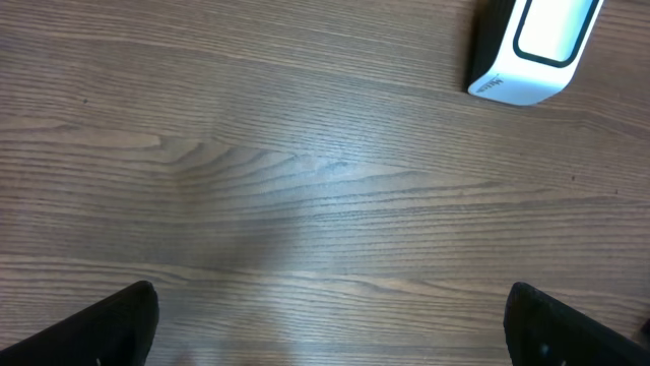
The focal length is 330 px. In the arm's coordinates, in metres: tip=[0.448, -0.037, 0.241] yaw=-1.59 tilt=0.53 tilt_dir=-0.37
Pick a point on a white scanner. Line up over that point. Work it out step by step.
White scanner: pixel (533, 31)
Spot straight below the gripper: (277, 224)
Offset right in the image ≈ 0.237 m
Offset up in the image ≈ 0.192 m
Image right, in the arm's axes = (cos(yaw), sin(yaw)) = (cos(-1.59), sin(-1.59)) = (-0.019, -1.000)
Image up, in the arm's axes = (-sin(yaw), cos(yaw)) = (1.000, -0.019)
Move = offset right · image right + offset up · image up = 0.237 · (-0.019, -1.000) + 0.192 · (1.000, -0.019) = (0.187, -0.241) m
New position = tip + move = (0.448, -0.037) + (0.187, -0.241) = (0.635, -0.278) m
Distance to move = √(0.187² + (-0.241)²) = 0.305 m
Lined up already (within 0.02 m)? 0.305 ≥ 0.02, so no
